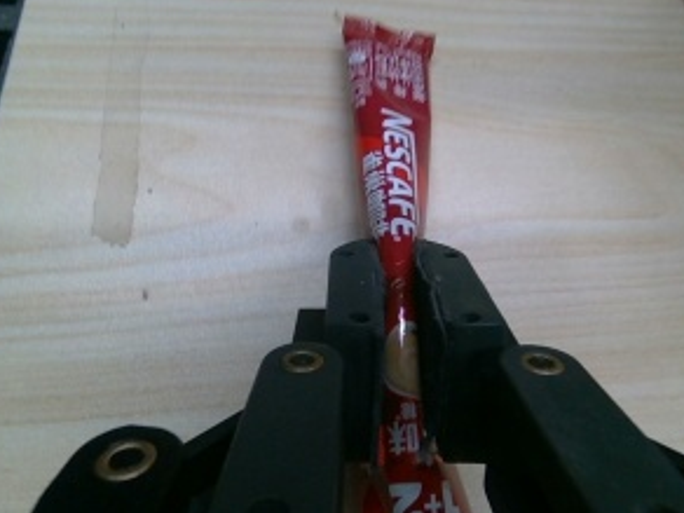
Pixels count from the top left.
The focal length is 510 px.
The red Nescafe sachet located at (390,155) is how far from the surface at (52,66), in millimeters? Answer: ~99 mm
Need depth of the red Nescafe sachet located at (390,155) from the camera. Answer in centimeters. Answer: ~10.9 cm
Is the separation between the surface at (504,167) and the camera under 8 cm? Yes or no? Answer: no
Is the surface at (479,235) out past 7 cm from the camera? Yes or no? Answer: yes
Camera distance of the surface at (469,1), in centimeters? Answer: ~16.5 cm
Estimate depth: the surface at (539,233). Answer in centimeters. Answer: ~12.9 cm
